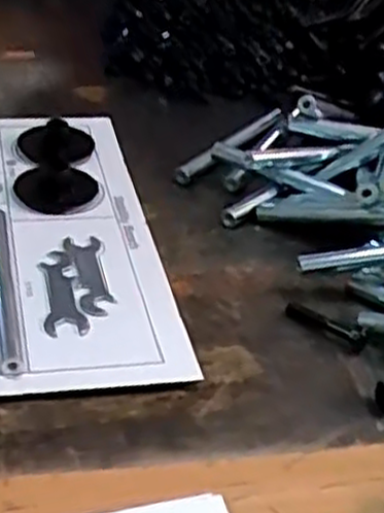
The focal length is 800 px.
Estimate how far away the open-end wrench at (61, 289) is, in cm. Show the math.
Opposite edges: (50, 253), (56, 336)
True span parallel to the image plane ≈ 5.9 cm
Span in pixels = √((56 − 50)² + (336 − 253)²) = 83 px
Depth = focal length × true span / span in pixels = 800 × 5.9 / 83 = 56.9 cm
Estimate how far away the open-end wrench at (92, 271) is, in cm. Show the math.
Opposite edges: (88, 238), (106, 314)
True span parallel to the image plane ≈ 5.8 cm
Span in pixels = √((106 − 88)² + (314 − 238)²) = 78 px
Depth = focal length × true span / span in pixels = 800 × 5.8 / 78 = 59.5 cm
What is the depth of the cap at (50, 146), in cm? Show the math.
Opposite edges: (16, 142), (95, 142)
True span parallel to the image plane ≈ 7.2 cm
Span in pixels = 95 − 16 = 79 px
Depth = focal length × true span / span in pixels = 800 × 7.2 / 79 = 72.9 cm
